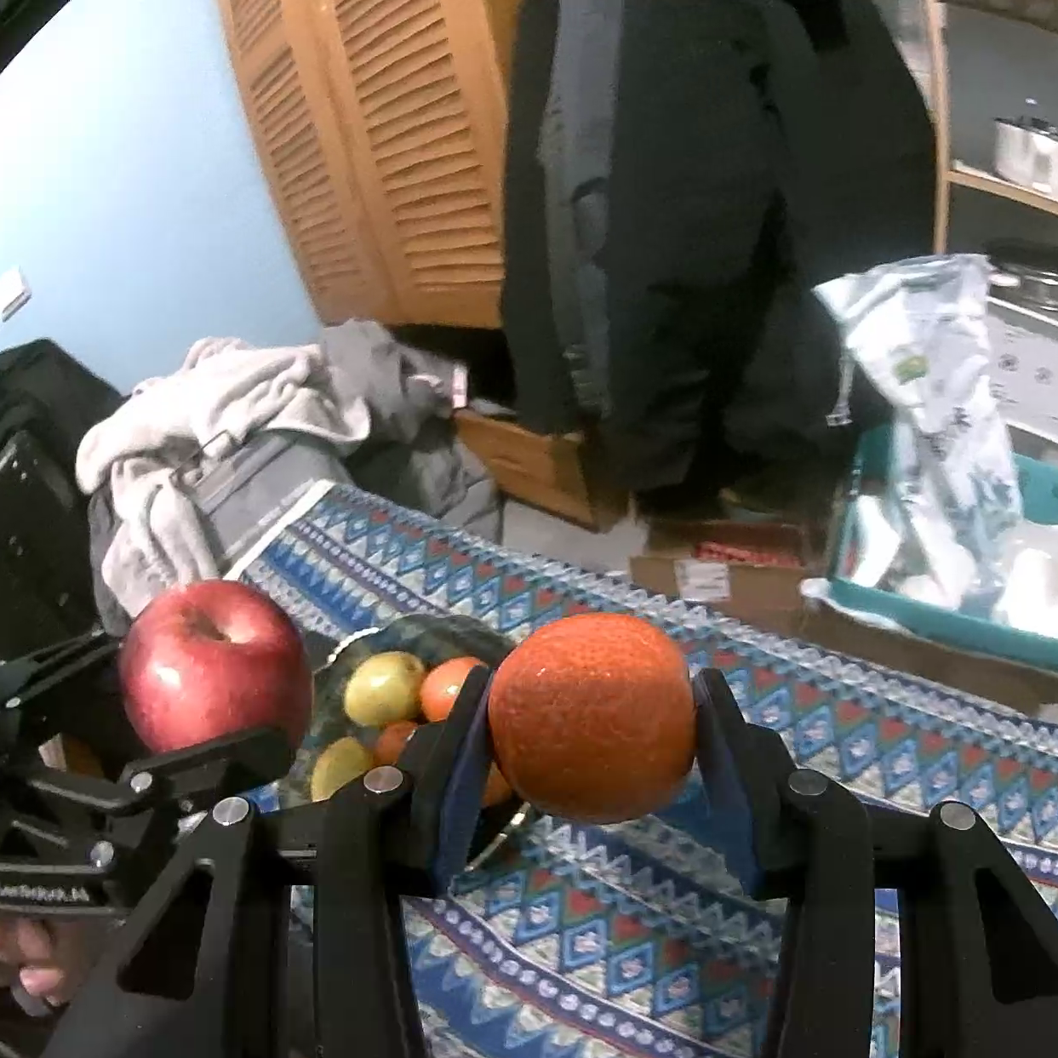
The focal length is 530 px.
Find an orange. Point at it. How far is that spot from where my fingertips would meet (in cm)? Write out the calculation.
Where the fingertips would meet: pixel (598, 695), depth: about 12.9 cm
Orange: pixel (590, 705), depth: about 9.2 cm
Ahead = object depth - fingertip depth = 9.2 - 12.9 = -3.7 cm
Right of the fingertips: about -0.2 cm
Down from the fingertips: about -0.9 cm
Straight-line distance = sqrt(ahead^2 + right^2 + down^2) = sqrt((-3.7)^2 + (-0.2)^2 + (-0.9)^2) = 3.8 cm
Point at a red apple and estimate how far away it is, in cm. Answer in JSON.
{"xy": [212, 659], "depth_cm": 12.0}
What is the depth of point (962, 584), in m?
0.45
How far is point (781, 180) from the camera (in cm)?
39.0
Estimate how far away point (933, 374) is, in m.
0.42
